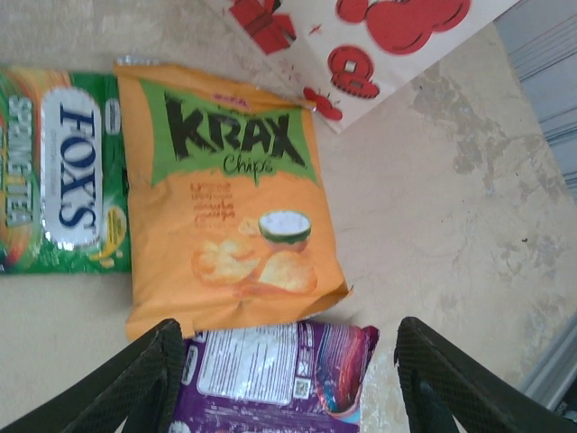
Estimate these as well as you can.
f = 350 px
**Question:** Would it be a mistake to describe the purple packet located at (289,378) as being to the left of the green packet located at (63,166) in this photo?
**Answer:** yes

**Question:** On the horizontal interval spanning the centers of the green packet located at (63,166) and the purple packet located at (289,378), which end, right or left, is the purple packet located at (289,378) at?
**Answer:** right

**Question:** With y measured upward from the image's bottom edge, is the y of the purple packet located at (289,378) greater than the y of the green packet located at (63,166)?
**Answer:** no

